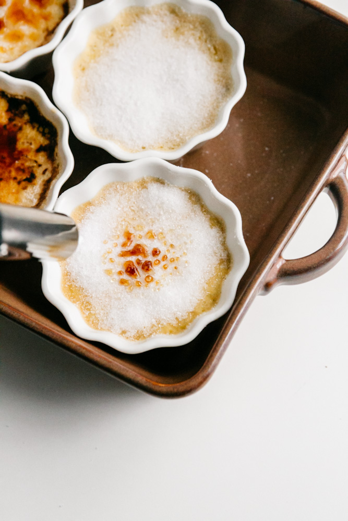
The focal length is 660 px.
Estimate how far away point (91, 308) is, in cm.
29.6
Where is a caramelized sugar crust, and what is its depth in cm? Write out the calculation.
Location: (145, 260)
Endpoints: (62, 289), (225, 233)
Span in pixels = sqrt((225 - 62)^2 + (289 - 233)^2) = 172 px
Physical span ≈ 7.8 cm
Distance from the camera = focal length * physical span / span in pixels = 660 * 7.8 / 172 = 29.9 cm
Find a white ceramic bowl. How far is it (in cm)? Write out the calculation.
Location: (175, 180)
Endpoints: (73, 330), (212, 184)
Span in pixels = sqrt((212 - 73)^2 + (330 - 184)^2) = 202 px
Physical span ≈ 8.9 cm
Distance from the camera = focal length * physical span / span in pixels = 660 * 8.9 / 202 = 29.1 cm
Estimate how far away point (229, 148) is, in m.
0.325
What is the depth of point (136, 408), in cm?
32.0
